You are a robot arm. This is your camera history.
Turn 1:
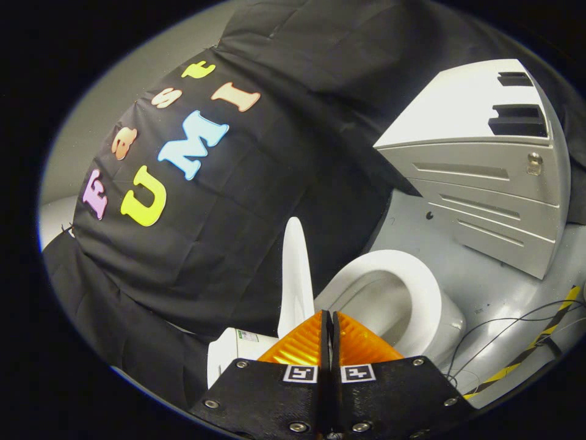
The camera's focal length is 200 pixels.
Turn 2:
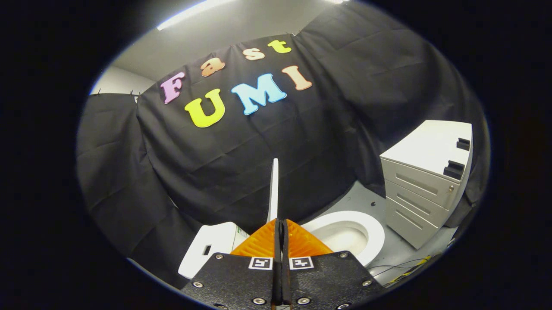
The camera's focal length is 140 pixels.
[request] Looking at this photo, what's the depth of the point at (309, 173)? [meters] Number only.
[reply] 1.134
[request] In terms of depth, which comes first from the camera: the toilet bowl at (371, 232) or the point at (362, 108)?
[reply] toilet bowl at (371, 232)
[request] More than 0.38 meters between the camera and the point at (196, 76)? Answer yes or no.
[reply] Yes.
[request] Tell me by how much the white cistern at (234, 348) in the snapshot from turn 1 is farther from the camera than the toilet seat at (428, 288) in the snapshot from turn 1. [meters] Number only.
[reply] 0.145
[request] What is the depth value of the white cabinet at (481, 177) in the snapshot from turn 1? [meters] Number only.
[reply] 0.205
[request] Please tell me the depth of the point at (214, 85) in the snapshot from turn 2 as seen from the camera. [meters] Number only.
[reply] 0.944
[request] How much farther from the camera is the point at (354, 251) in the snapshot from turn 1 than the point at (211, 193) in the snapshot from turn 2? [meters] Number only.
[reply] 0.210
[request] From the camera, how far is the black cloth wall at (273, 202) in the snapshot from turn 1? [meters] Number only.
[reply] 1.034
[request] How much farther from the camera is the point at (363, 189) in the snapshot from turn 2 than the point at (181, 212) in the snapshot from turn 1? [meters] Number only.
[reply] 0.215
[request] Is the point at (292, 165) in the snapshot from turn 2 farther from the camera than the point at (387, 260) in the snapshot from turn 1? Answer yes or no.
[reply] Yes.
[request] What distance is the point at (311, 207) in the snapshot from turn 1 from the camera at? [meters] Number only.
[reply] 1.080
